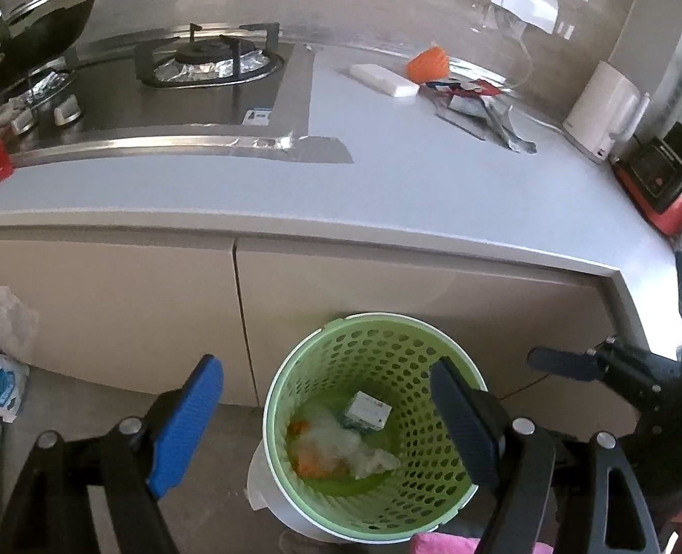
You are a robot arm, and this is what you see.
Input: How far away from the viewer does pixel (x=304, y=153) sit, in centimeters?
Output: Looking through the camera, pixel (x=304, y=153) is about 28.6 centimeters away.
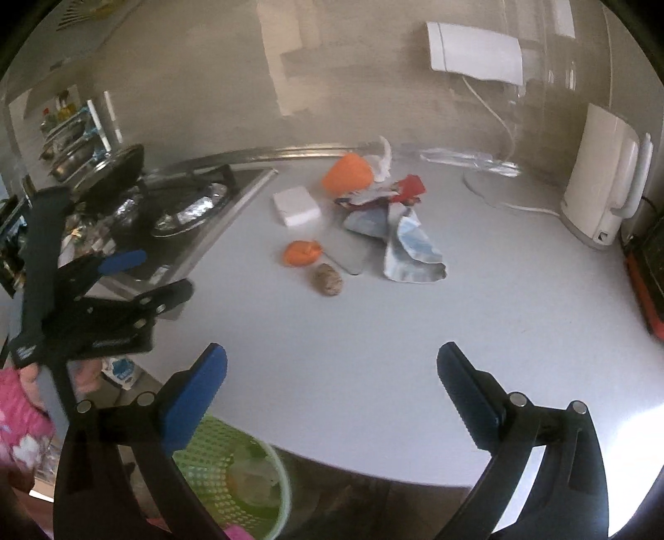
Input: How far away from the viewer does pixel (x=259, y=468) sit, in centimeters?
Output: Looking through the camera, pixel (x=259, y=468) is about 42.2 centimeters away.
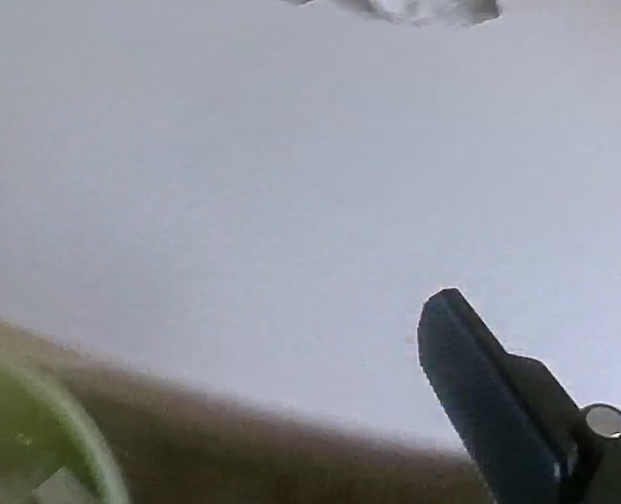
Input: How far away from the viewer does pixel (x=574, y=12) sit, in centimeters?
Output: Looking through the camera, pixel (x=574, y=12) is about 31.8 centimeters away.
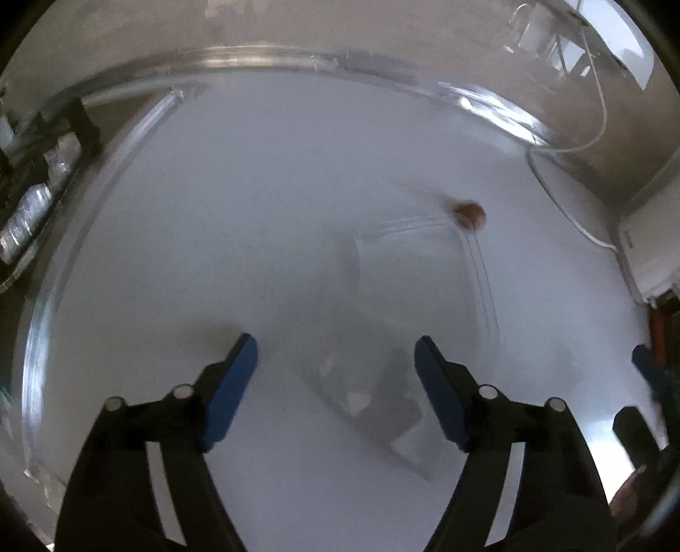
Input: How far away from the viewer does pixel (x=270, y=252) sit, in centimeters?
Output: Looking through the camera, pixel (x=270, y=252) is about 15.6 centimeters away.
